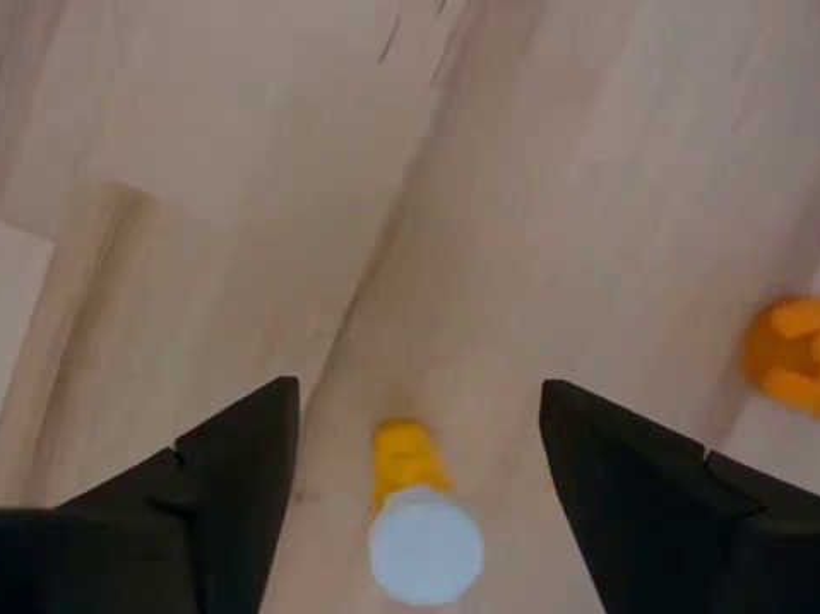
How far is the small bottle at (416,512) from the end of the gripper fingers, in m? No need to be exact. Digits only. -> 0.03
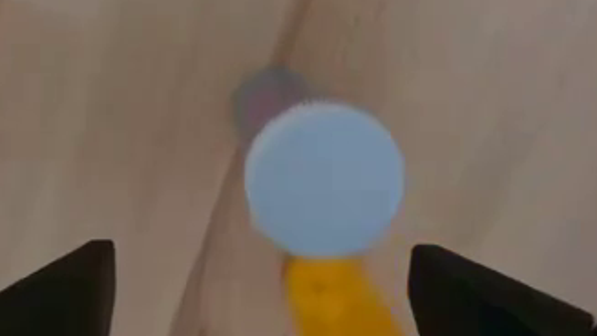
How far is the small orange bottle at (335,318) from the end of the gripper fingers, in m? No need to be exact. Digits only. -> 0.03
